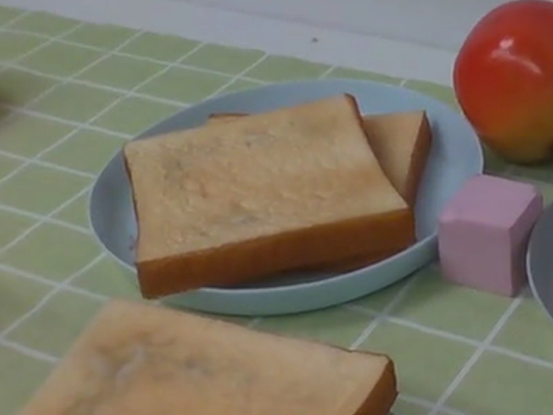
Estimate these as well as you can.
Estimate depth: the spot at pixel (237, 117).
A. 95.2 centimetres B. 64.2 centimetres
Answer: B.
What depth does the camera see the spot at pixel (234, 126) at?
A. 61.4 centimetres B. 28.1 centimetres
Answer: A.
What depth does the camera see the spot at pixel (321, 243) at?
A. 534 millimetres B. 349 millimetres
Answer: A.
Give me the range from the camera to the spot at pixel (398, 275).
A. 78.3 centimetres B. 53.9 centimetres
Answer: B.
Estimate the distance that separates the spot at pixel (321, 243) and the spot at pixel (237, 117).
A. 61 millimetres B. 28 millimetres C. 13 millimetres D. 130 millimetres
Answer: D.
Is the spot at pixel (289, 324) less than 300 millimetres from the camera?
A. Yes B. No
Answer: B.
